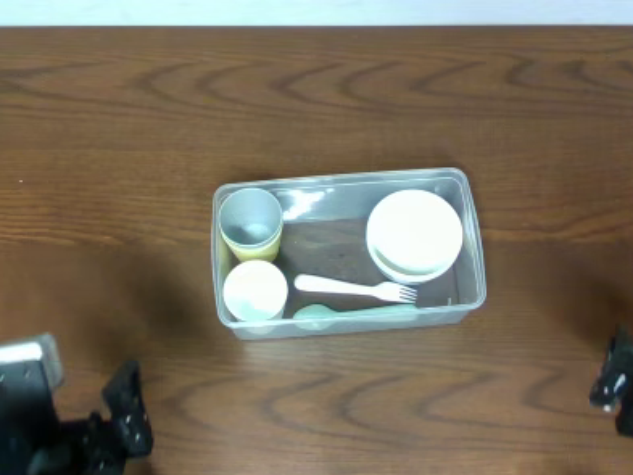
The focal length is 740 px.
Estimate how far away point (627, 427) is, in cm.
60.5
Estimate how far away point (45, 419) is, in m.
0.557
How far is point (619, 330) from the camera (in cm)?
64.8
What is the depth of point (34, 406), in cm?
55.8
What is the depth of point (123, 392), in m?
0.554
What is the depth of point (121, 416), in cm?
56.3
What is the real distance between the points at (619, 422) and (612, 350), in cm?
7.6
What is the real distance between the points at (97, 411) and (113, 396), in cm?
1.8
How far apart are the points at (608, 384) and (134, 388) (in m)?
0.393
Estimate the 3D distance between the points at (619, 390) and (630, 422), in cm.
2.7
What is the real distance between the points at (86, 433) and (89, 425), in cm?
1.0
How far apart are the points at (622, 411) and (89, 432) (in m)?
0.425
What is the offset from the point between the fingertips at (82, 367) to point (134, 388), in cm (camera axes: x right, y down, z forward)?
5.0, 1.5, -2.3
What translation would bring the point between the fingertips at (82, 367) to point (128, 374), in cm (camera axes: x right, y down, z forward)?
5.2, -0.1, -5.4
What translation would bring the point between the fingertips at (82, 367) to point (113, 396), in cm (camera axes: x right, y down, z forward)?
4.8, 1.3, -8.1
